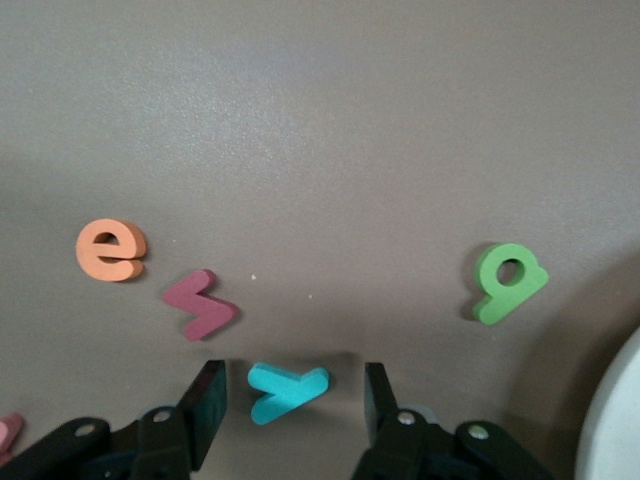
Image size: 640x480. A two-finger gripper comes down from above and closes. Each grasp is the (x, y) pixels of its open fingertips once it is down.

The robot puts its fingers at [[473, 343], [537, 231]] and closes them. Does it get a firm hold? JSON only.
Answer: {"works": true}

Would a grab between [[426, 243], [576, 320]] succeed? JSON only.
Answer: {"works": true}

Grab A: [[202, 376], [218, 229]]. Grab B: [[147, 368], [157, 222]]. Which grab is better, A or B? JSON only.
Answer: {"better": "A", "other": "slips"}

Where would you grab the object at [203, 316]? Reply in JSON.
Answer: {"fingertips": [[160, 333], [242, 273]]}

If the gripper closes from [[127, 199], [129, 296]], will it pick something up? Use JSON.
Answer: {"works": true}

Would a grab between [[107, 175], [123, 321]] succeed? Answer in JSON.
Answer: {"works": true}

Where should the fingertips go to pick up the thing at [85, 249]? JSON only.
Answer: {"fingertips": [[109, 192], [120, 304]]}

